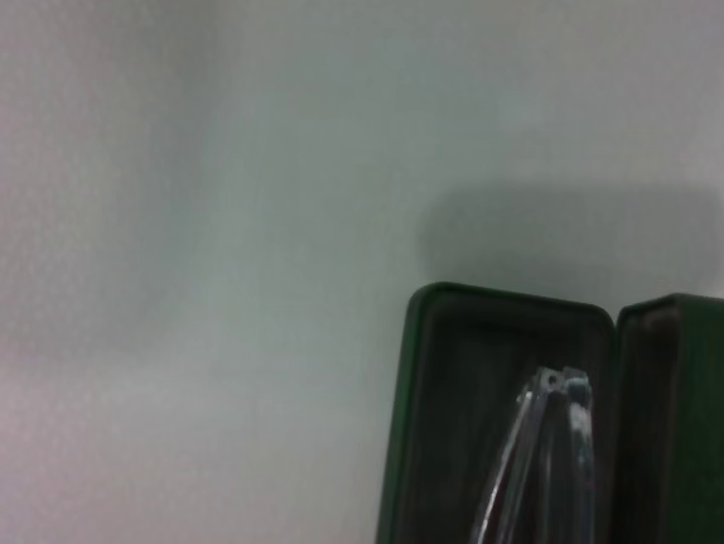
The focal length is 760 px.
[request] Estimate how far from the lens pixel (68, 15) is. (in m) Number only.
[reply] 0.220
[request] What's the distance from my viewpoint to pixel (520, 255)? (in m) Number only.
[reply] 0.240
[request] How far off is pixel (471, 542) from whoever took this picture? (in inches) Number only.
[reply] 8.5
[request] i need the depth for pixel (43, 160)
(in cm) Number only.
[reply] 21.7
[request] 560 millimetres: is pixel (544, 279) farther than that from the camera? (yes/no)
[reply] no
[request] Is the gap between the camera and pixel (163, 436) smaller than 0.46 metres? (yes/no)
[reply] yes
